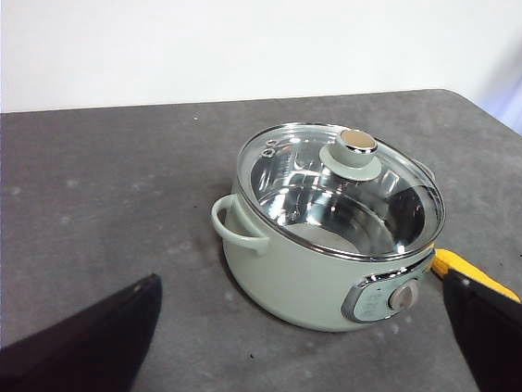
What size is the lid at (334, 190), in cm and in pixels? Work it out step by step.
Real size ≈ 23.5 cm
Opposite edges: (238, 165), (443, 219)
Size in the image = √((443 − 238)² + (219 − 165)²) = 212 px
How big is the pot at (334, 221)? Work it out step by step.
Real size ≈ 21.7 cm
Opposite edges: (235, 180), (423, 276)
Size in the image = √((423 − 235)² + (276 − 180)²) = 211 px
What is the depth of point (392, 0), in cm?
90.2
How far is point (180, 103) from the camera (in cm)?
80.3
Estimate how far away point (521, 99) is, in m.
1.47
